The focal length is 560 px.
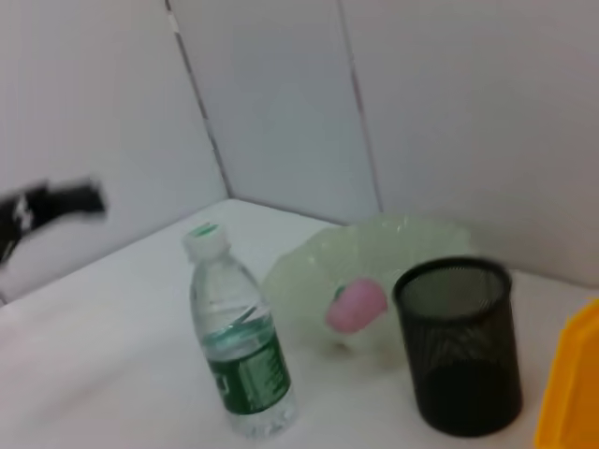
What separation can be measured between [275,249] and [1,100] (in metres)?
0.43

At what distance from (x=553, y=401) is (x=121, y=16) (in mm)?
792

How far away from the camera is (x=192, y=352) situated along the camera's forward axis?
0.60 metres

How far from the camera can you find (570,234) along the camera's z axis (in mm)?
525

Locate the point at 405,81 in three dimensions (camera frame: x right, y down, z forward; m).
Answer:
(0.104, -0.150, 0.594)

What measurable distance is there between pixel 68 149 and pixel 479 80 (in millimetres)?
607

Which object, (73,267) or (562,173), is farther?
(73,267)

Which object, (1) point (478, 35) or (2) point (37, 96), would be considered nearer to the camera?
(1) point (478, 35)

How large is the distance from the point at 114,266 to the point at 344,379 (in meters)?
0.50

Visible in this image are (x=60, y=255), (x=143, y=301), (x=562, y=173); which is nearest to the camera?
(x=562, y=173)

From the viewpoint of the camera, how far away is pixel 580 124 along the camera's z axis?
47.2 centimetres

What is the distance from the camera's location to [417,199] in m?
0.66

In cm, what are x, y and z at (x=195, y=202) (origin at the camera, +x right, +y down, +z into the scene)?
(-19.5, -4.1, 99.7)

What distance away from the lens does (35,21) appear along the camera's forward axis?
78.6 centimetres

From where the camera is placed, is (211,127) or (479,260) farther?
(211,127)

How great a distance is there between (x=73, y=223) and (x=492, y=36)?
666mm

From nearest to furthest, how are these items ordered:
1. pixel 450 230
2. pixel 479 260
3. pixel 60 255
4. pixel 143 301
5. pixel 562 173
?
pixel 479 260 < pixel 562 173 < pixel 450 230 < pixel 143 301 < pixel 60 255

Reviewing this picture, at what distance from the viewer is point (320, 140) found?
75.4 centimetres

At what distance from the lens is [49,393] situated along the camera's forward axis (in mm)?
599

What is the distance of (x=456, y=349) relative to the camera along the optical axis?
15.02 inches

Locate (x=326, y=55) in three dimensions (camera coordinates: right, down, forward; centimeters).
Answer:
(2.4, -20.1, 67.2)

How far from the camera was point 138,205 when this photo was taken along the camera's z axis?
3.073 ft

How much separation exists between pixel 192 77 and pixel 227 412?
631 mm
